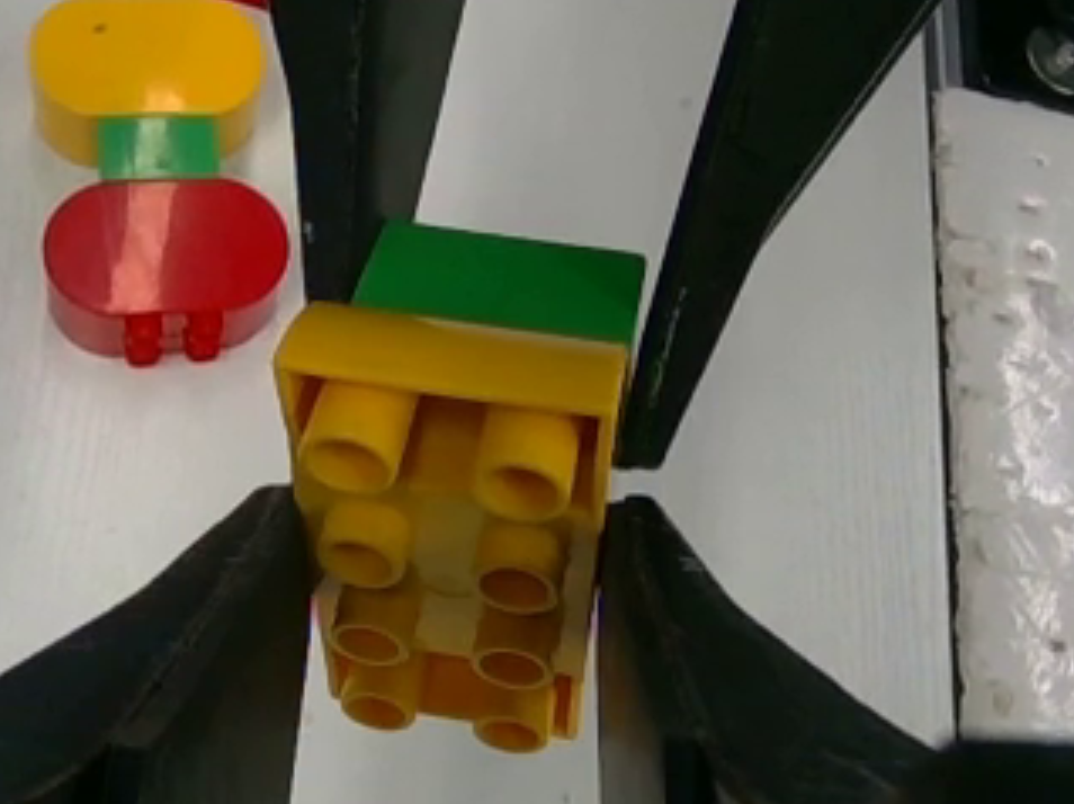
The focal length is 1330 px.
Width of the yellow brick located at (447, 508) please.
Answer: approximately 2.9 centimetres
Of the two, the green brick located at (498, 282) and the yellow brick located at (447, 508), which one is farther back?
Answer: the green brick
